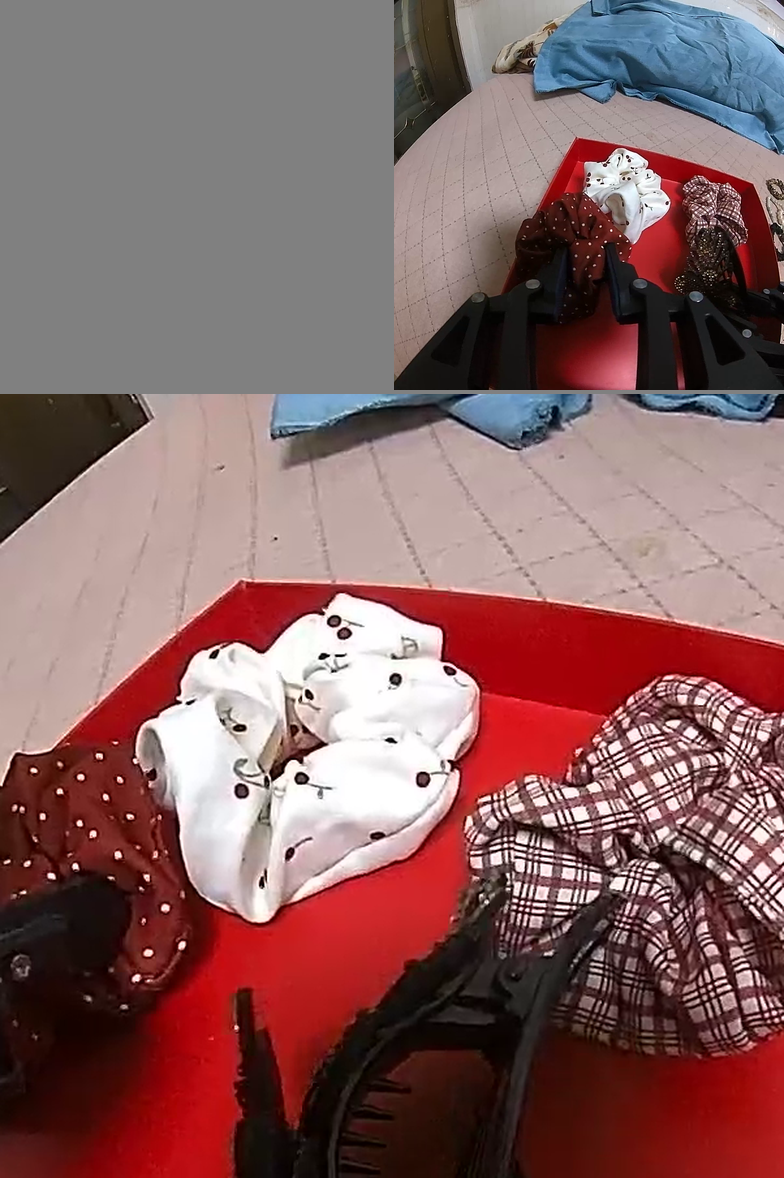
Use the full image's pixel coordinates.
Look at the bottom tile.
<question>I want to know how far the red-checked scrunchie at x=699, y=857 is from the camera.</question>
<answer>5.0 in</answer>
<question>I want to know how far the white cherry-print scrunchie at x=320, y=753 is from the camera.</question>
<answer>7.2 in</answer>
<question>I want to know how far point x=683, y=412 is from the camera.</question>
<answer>15.0 in</answer>
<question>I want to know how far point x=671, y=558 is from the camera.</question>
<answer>10.5 in</answer>
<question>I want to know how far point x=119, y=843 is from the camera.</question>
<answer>6.5 in</answer>
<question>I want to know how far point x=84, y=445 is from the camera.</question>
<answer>39.6 in</answer>
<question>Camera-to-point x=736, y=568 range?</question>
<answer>9.9 in</answer>
